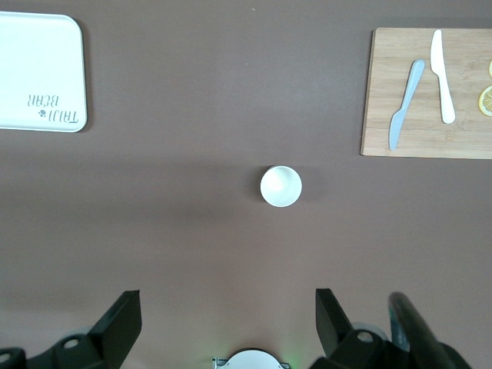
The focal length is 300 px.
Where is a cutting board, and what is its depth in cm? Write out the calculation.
Pixel: (426, 92)
Endpoints: (426, 157), (427, 28)
Size in the image = sqrt((427 - 426)^2 + (157 - 28)^2) = 129 px
Actual size: about 24.3 cm
Depth = focal length * actual size / size in the image = 300 * 24.3 / 129 = 56.5 cm
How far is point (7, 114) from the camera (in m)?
0.61
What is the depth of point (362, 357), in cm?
9.4
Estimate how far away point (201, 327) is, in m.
0.71
